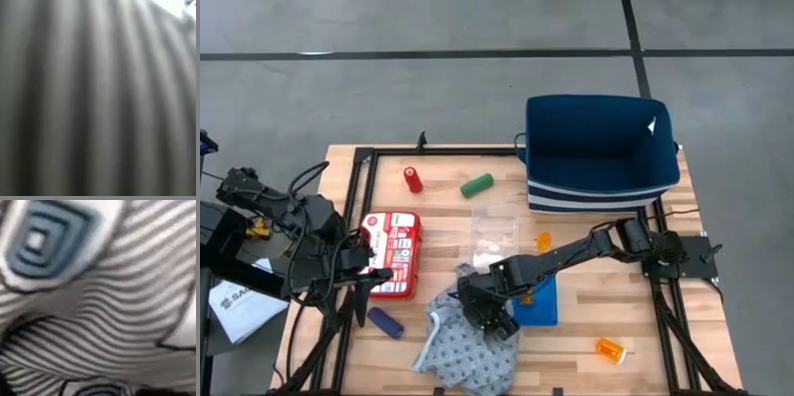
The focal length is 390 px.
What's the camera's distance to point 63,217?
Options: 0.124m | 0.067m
0.067m
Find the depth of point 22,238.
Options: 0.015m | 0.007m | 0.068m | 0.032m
0.068m
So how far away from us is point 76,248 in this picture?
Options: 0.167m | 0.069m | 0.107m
0.069m
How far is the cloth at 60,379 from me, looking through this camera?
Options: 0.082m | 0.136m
0.082m
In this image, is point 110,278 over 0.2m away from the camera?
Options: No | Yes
No
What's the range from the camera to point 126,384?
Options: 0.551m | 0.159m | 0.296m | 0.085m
0.085m
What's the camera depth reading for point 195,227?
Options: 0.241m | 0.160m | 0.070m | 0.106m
0.070m
